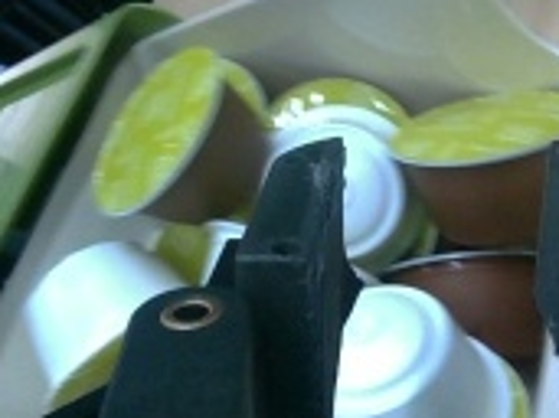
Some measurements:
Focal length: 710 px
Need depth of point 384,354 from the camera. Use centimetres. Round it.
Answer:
about 15 cm
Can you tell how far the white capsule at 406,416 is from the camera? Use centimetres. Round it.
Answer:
about 15 cm
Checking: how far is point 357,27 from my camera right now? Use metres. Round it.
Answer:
about 0.20 m
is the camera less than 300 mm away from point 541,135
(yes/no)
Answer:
yes
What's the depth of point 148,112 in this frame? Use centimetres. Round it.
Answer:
about 21 cm
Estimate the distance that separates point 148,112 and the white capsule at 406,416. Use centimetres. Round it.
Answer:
about 11 cm
